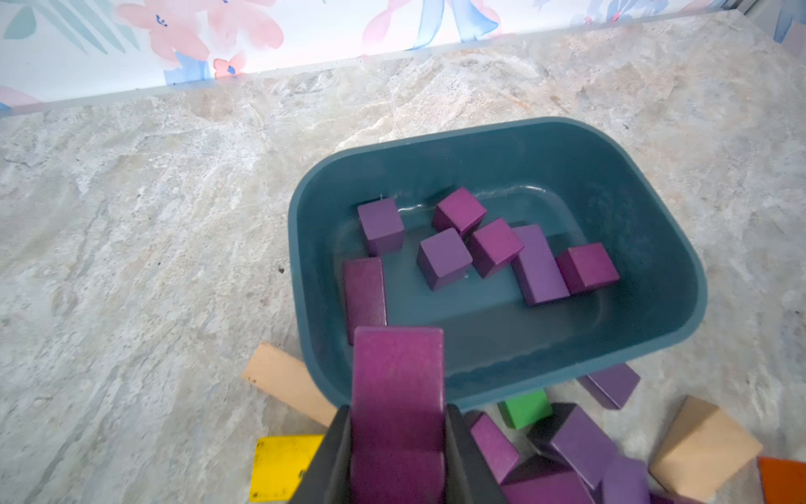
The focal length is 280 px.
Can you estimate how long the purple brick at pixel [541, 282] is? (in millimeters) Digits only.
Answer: 58
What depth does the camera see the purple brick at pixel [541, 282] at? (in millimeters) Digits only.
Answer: 213
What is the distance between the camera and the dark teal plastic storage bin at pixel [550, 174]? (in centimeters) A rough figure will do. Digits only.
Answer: 25
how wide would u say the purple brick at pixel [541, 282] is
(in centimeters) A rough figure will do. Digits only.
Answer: 3
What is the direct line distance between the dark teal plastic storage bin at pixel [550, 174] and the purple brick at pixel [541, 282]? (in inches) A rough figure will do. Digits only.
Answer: 4
